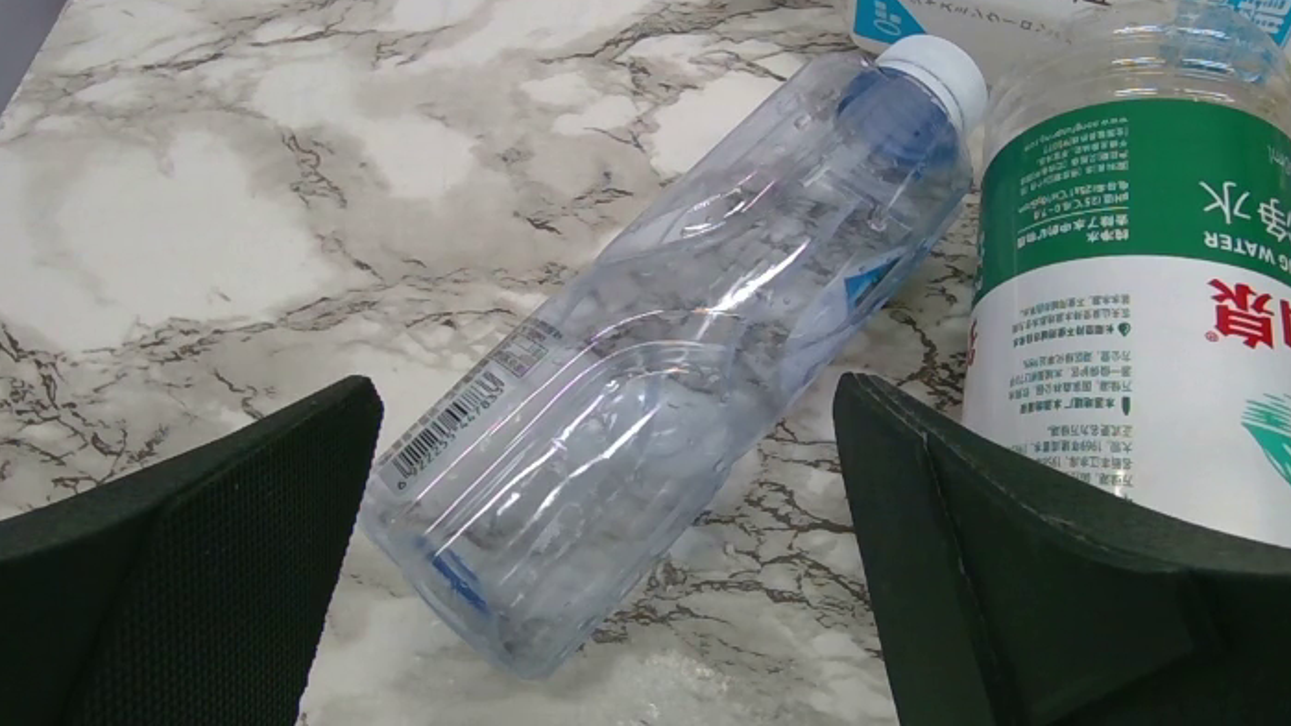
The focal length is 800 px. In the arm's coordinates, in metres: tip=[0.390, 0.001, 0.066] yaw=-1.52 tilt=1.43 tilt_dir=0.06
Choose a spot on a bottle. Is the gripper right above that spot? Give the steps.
Bottle: pixel (540, 486)
Going straight down, the gripper lands at: (615, 425)
Offset right in the image ≈ -0.016 m
Offset up in the image ≈ -0.011 m
Image right, in the arm's axes = (cos(yaw), sin(yaw)) = (cos(-1.52), sin(-1.52)) = (0.051, -0.999)
Image up, in the arm's axes = (-sin(yaw), cos(yaw)) = (0.999, 0.051)
Move = offset right · image right + offset up · image up = -0.016 · (0.051, -0.999) + (-0.011) · (0.999, 0.051) = (-0.012, 0.015) m
Target = tip + move = (0.390, 0.001) + (-0.012, 0.015) = (0.378, 0.016) m
Distance to move = √((-0.012)² + 0.015²) = 0.019 m
Lined up (within 0.02 m)? 0.019 < 0.02, so yes
